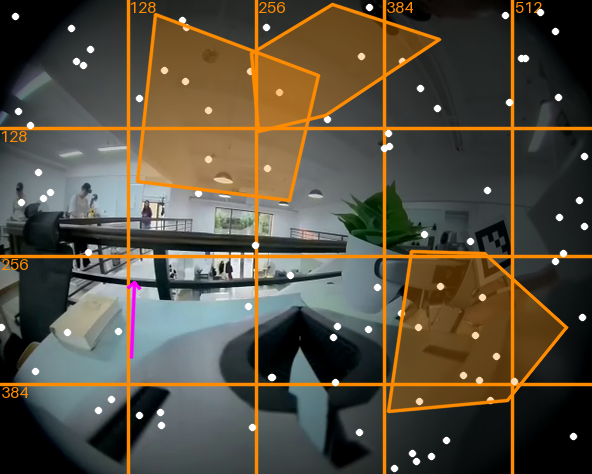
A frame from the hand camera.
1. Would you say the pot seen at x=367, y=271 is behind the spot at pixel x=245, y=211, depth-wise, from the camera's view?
no
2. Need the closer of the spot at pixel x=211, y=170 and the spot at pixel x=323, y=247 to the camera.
spot at pixel x=323, y=247
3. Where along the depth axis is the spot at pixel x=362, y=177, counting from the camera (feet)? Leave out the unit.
14.2
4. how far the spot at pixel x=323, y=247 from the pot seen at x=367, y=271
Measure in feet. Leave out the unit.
2.3
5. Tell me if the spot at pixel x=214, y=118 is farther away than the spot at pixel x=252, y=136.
no
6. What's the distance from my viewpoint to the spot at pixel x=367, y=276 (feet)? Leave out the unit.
0.5
